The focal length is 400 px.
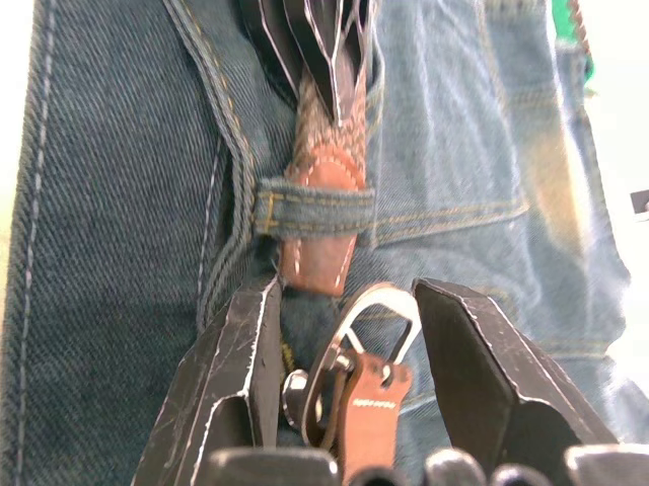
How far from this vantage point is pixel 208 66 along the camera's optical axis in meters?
0.106

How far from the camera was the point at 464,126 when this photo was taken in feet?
0.743

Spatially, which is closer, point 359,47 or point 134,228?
point 134,228

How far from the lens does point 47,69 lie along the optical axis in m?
0.088

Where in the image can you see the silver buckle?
[370,319]

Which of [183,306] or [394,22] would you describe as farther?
[394,22]

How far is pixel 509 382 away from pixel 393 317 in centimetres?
7.9

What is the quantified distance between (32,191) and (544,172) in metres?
0.301

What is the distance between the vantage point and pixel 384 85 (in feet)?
0.591

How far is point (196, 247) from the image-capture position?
10.2 centimetres

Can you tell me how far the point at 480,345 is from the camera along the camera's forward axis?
67 mm

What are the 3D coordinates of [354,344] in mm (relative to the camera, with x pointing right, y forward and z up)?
(8, 115, -29)

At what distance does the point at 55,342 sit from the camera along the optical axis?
0.080 m

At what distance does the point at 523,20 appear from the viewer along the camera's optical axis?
290 mm

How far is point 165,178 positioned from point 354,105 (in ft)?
0.204

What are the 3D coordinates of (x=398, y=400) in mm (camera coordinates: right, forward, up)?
(19, 106, -42)

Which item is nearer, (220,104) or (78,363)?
(78,363)

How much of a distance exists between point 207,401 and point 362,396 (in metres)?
0.054
